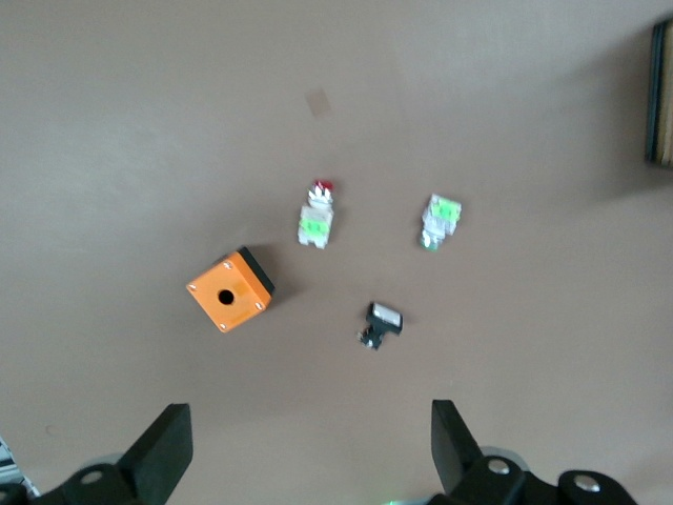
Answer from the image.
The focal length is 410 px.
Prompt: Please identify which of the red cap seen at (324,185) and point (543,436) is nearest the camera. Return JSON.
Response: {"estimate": "red cap seen at (324,185)"}

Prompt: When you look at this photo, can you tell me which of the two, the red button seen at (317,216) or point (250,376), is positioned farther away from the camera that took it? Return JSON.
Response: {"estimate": "point (250,376)"}

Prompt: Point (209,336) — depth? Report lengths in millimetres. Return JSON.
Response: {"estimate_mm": 600}

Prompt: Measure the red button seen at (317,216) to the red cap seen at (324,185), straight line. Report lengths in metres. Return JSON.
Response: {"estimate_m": 0.039}

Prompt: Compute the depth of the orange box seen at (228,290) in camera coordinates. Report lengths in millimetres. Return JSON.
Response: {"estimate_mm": 524}

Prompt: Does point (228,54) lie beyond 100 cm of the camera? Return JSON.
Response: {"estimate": false}

